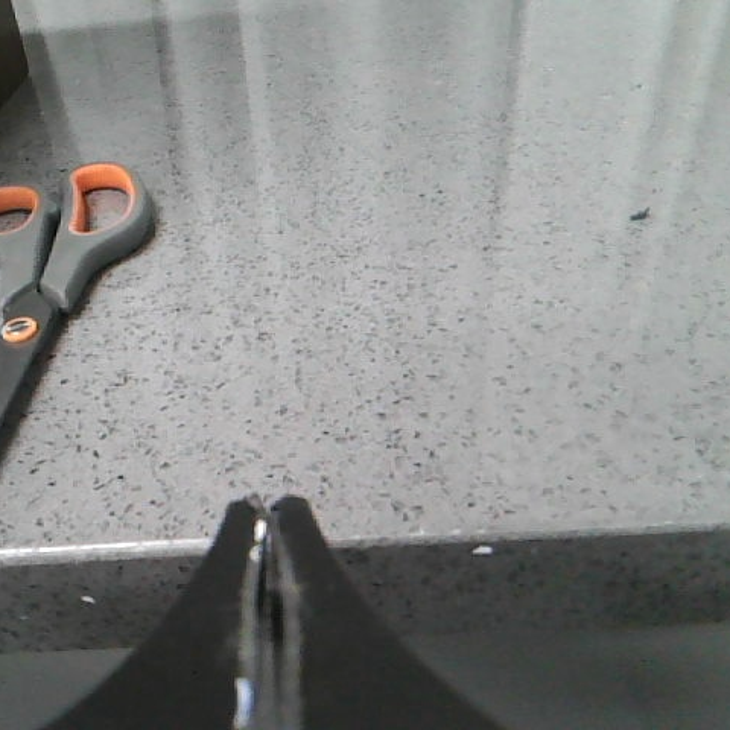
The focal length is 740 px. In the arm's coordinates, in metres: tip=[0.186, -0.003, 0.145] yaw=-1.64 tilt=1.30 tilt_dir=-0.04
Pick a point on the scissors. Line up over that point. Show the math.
Scissors: pixel (47, 259)
Going straight down, the gripper lands at: (299, 691)
Offset right in the picture ≈ -0.081 m
Offset up in the picture ≈ 0.163 m
Picture right, in the arm's axes = (cos(yaw), sin(yaw)) = (cos(-1.64), sin(-1.64)) = (-0.069, -0.998)
Picture up, in the arm's axes = (-sin(yaw), cos(yaw)) = (0.998, -0.069)
Move = offset right × picture right + offset up × picture up = -0.081 × (-0.069, -0.998) + 0.163 × (0.998, -0.069) = (0.168, 0.070) m
Goal = tip + move = (0.186, -0.003) + (0.168, 0.070) = (0.354, 0.067) m
Distance to move = √(0.168² + 0.070²) = 0.182 m
Already lined up (within 0.02 m)? 0.182 ≥ 0.02, so no
